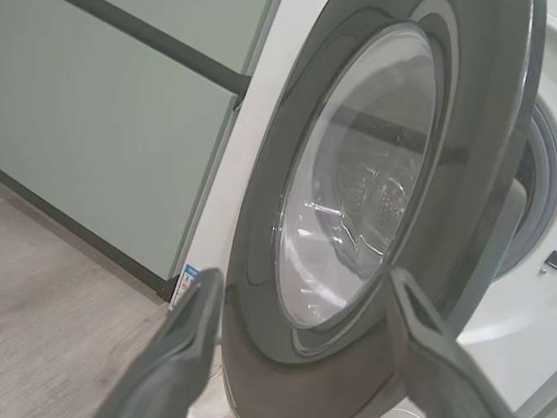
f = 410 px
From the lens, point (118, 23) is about 70.0cm away.
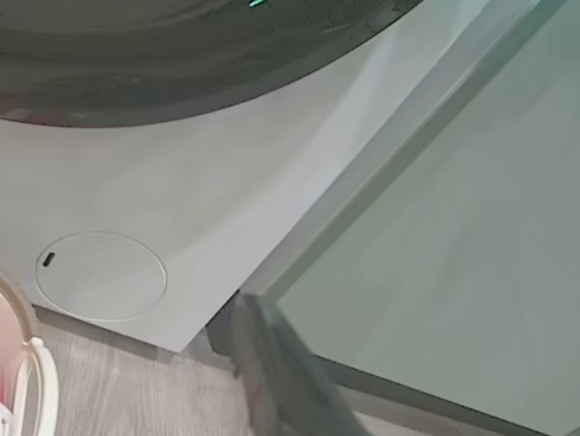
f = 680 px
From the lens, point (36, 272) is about 54.6cm away.
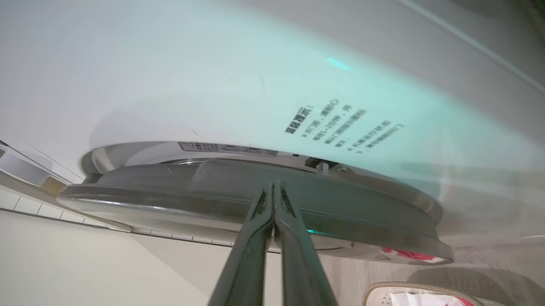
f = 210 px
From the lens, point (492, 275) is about 40.0cm away.
